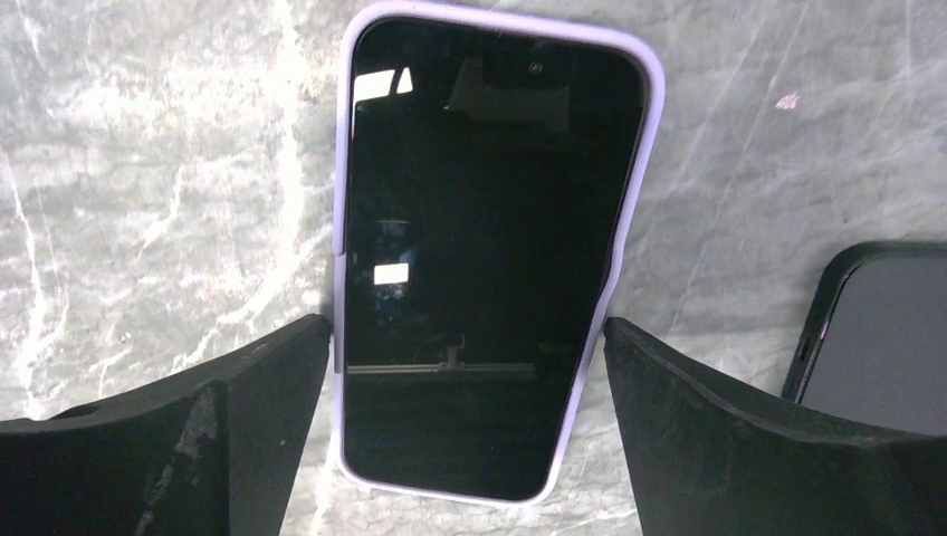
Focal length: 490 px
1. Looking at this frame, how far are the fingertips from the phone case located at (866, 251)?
11.8cm
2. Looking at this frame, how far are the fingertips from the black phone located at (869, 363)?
12.9cm
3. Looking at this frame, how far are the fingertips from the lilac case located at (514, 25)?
8.4cm
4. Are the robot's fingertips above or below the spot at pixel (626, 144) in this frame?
below
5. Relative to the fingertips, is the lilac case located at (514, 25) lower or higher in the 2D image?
higher
